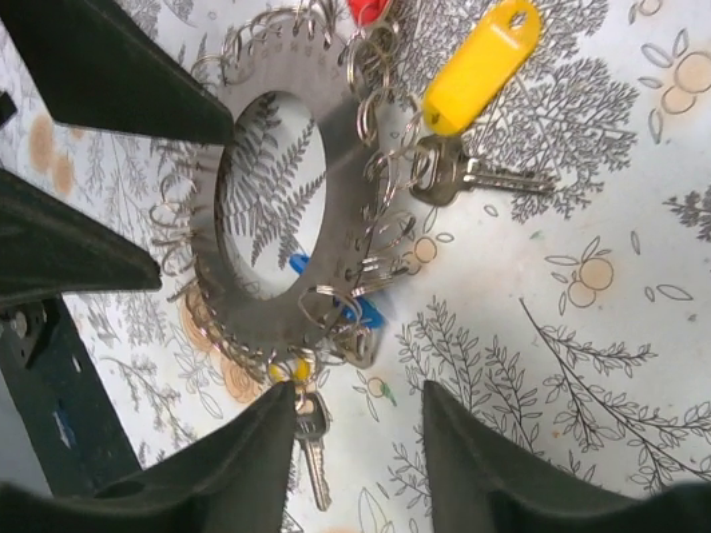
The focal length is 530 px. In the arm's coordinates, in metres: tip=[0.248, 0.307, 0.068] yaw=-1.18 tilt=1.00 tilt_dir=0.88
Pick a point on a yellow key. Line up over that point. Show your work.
Yellow key: pixel (493, 52)
Going straight down, the gripper lands at: (449, 374)
Gap right in the image ≈ 0.020 m
Gap up in the image ≈ 0.109 m
Image right, in the arm's axes = (cos(yaw), sin(yaw)) = (cos(-1.18), sin(-1.18)) = (0.381, -0.925)
Image up, in the arm's axes = (-sin(yaw), cos(yaw)) = (0.925, 0.381)
Move = gap right × image right + gap up × image up = 0.020 × (0.381, -0.925) + 0.109 × (0.925, 0.381) = (0.108, 0.023) m
New position = tip + move = (0.248, 0.307) + (0.108, 0.023) = (0.356, 0.330) m
Length of the move = √(0.108² + 0.023²) = 0.110 m
Lined up already (within 0.02 m)? 0.110 ≥ 0.02, so no
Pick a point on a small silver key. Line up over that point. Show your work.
Small silver key: pixel (313, 424)
Going straight down, the gripper lands at: (449, 374)
Gap right in the image ≈ -0.066 m
Gap up in the image ≈ -0.027 m
Image right, in the arm's axes = (cos(yaw), sin(yaw)) = (cos(-1.18), sin(-1.18)) = (0.381, -0.925)
Image up, in the arm's axes = (-sin(yaw), cos(yaw)) = (0.925, 0.381)
Move = gap right × image right + gap up × image up = -0.066 × (0.381, -0.925) + (-0.027) × (0.925, 0.381) = (-0.050, 0.051) m
New position = tip + move = (0.248, 0.307) + (-0.050, 0.051) = (0.198, 0.358) m
Length of the move = √((-0.050)² + 0.051²) = 0.071 m
Lined up already (within 0.02 m)? 0.071 ≥ 0.02, so no
